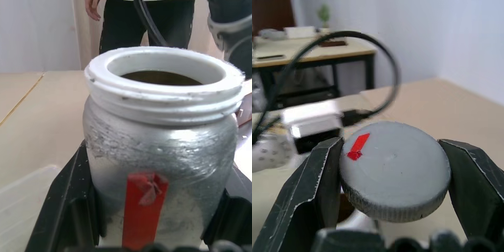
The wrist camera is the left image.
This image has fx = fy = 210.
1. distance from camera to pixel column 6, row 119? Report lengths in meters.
0.394
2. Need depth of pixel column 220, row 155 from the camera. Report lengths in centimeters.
5.6
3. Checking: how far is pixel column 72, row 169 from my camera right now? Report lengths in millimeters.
68
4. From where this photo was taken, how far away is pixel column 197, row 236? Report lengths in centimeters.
6.5
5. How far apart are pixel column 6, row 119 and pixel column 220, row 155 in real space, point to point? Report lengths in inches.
16.7
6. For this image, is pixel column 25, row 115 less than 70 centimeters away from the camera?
Yes
